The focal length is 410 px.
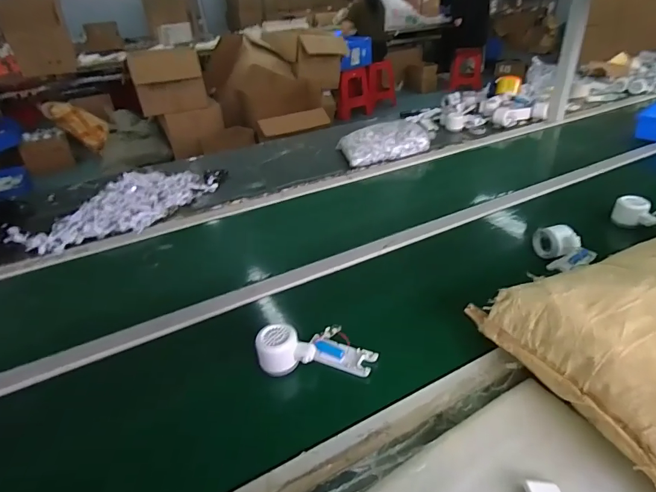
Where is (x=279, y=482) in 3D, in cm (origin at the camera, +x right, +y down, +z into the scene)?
(-5.3, 26.4, 46.3)

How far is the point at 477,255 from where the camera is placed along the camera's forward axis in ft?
2.81

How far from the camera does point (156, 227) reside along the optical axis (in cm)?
97.0

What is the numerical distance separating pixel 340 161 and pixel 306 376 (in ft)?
2.71

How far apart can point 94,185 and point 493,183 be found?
4.521 ft

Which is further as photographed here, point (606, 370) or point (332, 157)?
point (332, 157)

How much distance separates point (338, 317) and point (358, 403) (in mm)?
198

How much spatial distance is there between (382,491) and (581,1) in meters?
1.48

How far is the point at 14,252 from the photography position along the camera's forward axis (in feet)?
3.04

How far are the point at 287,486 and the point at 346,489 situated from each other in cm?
6.5

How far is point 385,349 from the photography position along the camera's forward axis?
84.8 centimetres

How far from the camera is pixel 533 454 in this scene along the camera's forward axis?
45.8 cm

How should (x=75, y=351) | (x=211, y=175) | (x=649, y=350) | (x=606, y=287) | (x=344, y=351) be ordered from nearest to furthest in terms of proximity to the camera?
(x=649, y=350) < (x=606, y=287) < (x=344, y=351) < (x=75, y=351) < (x=211, y=175)

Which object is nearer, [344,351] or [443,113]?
[344,351]

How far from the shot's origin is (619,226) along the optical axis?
84.3cm

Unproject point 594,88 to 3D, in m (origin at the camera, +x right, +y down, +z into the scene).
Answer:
(1.098, -0.651, 1.643)

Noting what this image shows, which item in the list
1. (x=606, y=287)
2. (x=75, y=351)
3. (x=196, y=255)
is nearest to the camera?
(x=606, y=287)

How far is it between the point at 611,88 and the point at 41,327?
2.09 metres

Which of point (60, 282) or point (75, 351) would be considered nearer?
point (75, 351)

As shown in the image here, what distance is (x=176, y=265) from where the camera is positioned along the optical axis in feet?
3.37

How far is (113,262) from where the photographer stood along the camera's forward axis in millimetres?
930

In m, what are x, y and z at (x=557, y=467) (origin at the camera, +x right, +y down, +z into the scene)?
(0.251, 0.242, 0.443)

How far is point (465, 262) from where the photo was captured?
85.9cm
